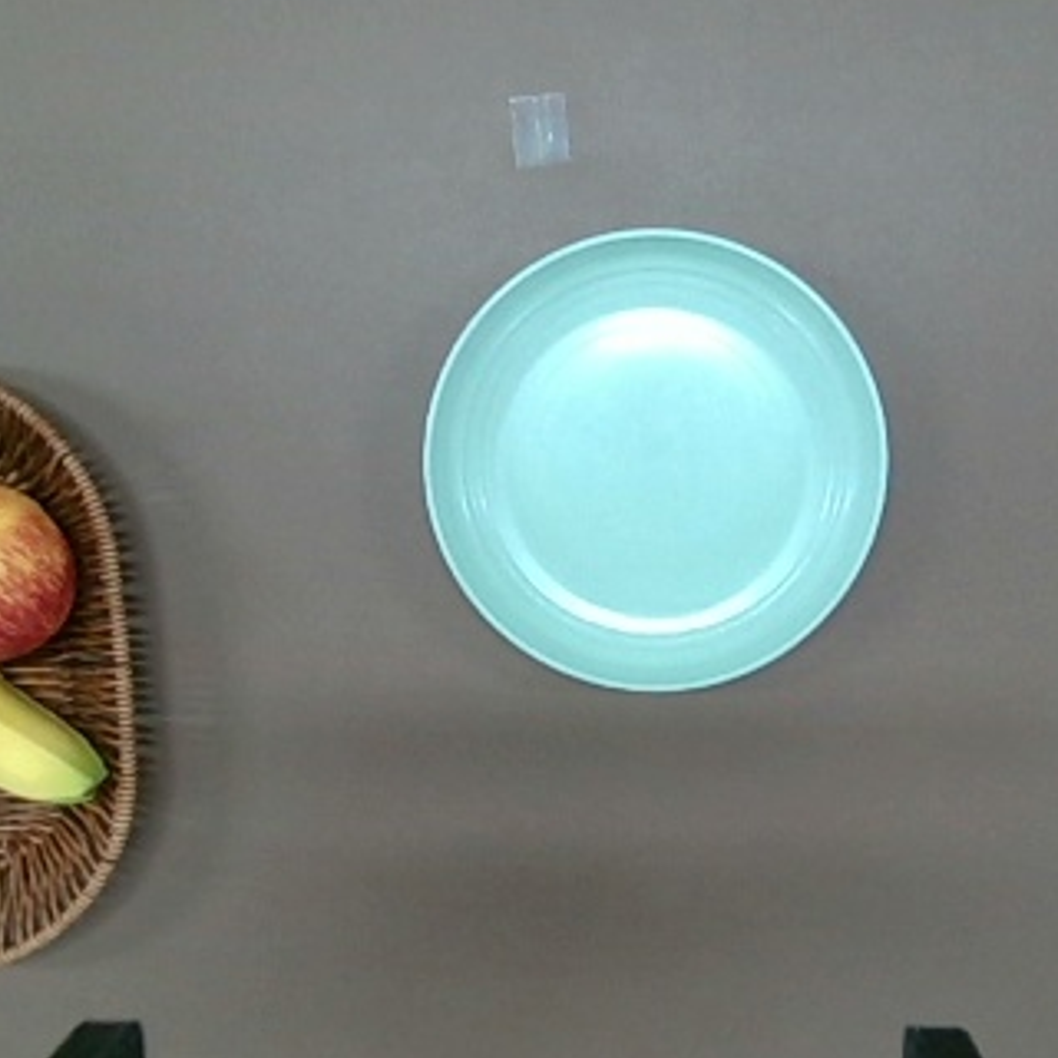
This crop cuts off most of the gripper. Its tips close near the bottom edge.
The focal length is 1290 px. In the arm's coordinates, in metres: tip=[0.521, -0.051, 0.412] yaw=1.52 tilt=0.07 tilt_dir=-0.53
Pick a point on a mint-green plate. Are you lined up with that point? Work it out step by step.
Mint-green plate: pixel (652, 447)
Going straight down, the gripper lands at: (616, 569)
Error right in the picture ~ 0.017 m
Error up in the picture ~ 0.054 m
Picture right, in the arm's axes = (cos(yaw), sin(yaw)) = (cos(1.52), sin(1.52)) = (0.051, 0.999)
Picture up, in the arm's axes = (-sin(yaw), cos(yaw)) = (-0.999, 0.051)
Move = error right * picture right + error up * picture up = 0.017 * (0.051, 0.999) + 0.054 * (-0.999, 0.051) = (-0.053, 0.020) m
Target = tip + move = (0.521, -0.051) + (-0.053, 0.020) = (0.468, -0.031) m
Length of the move = sqrt((-0.053)**2 + 0.020**2) = 0.057 m
Lined up (within 0.02 m)? 0.057 >= 0.02, so no
